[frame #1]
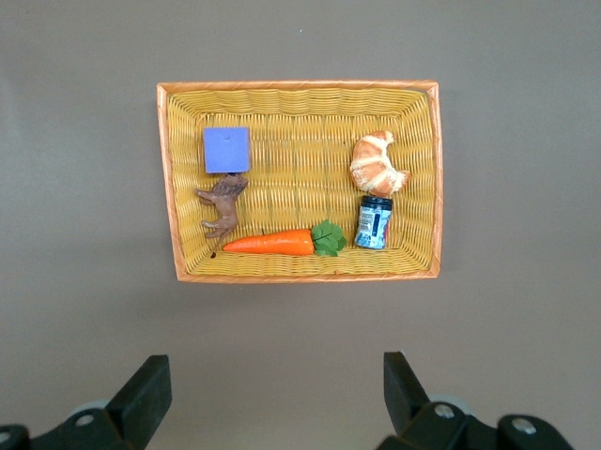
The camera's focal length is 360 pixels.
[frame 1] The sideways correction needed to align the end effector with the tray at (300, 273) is 12 mm to the right.
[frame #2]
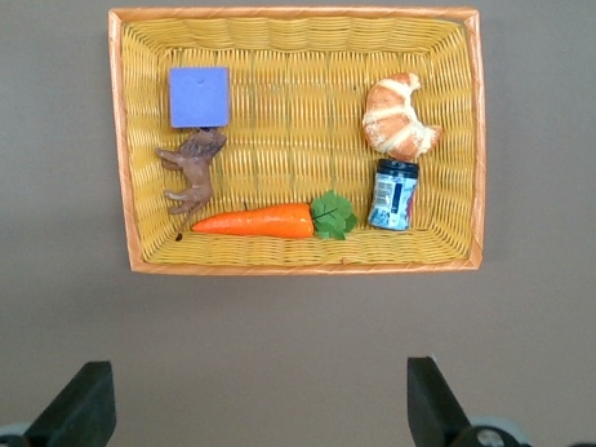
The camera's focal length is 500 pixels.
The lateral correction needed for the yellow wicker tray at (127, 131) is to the left.
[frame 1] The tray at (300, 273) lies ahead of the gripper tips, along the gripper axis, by 379 mm.
